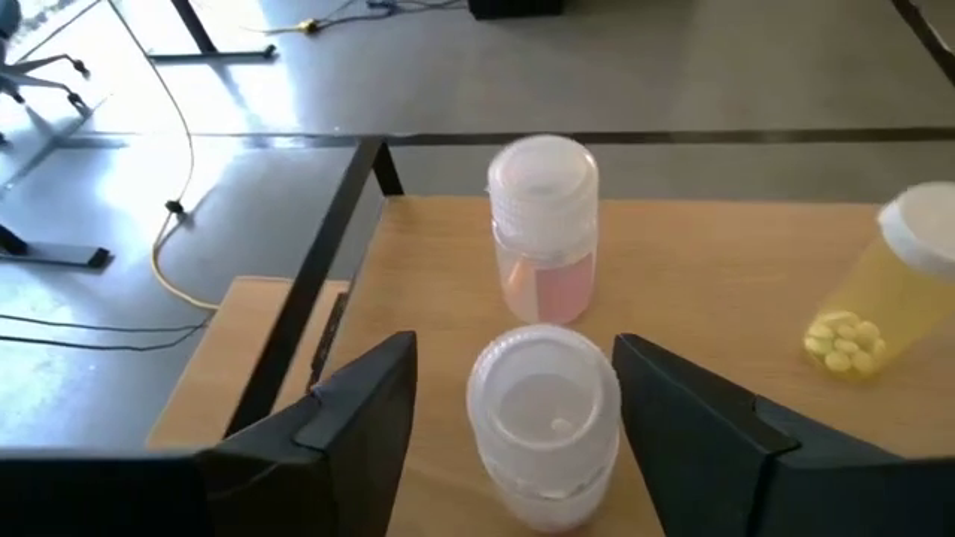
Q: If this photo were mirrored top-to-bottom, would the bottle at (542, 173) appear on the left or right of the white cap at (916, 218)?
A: Left.
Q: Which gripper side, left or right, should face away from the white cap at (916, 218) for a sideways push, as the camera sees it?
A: Left.
